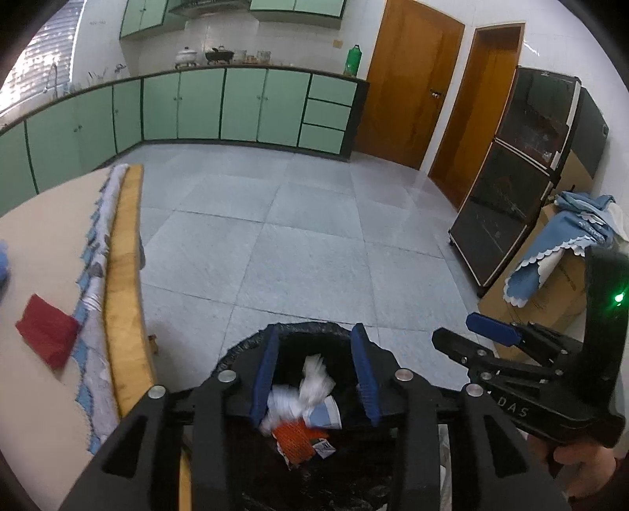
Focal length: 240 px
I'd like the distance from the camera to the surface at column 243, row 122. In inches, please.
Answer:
roughly 68.0 inches
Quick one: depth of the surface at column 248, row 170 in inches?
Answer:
roughly 59.6 inches
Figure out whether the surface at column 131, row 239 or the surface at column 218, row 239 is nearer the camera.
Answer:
the surface at column 131, row 239
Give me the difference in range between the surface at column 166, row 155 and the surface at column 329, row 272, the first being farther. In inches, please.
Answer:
roughly 25.0 inches
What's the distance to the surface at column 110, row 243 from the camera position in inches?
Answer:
roughly 7.5 inches
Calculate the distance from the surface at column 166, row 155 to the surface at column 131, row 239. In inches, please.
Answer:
roughly 77.0 inches
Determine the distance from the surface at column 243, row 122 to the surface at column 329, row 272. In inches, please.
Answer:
roughly 63.9 inches
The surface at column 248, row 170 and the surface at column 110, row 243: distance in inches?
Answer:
roughly 58.7 inches
